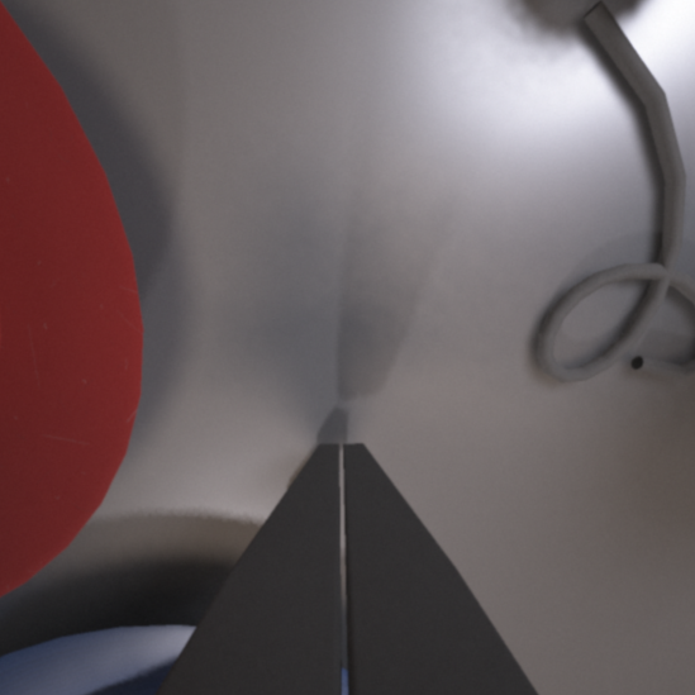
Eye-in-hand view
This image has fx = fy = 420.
**What depth would a depth sensor at the camera report for the point at 158,485 (centimetres)? Tell me briefly.**
Maybe 12.5 centimetres.

**What is the depth value of the point at 86,580 (centimetres)? Tell me briefly.**
It's about 13.3 centimetres away.

**Please estimate how far the point at 389,325 lies from the point at 158,485. [centimetres] Tell me briefly.**
Straight line: 8.4 centimetres.

**Estimate the camera's range to the point at 389,325. [centimetres] Tell me briefly.**
11.8 centimetres.

**What depth does the camera see the point at 514,551 at (centimetres)? Tell me briefly.**
14.7 centimetres.

**Quick one: depth of the point at 686,350 (centimetres)? Tell me briefly.**
Approximately 13.0 centimetres.

**Find the depth of the point at 561,71. [centimetres] Tell me briefly.**
Its depth is about 10.2 centimetres.

**depth from camera for the point at 166,444
[centimetres] Tell me briefly.**
12.1 centimetres.

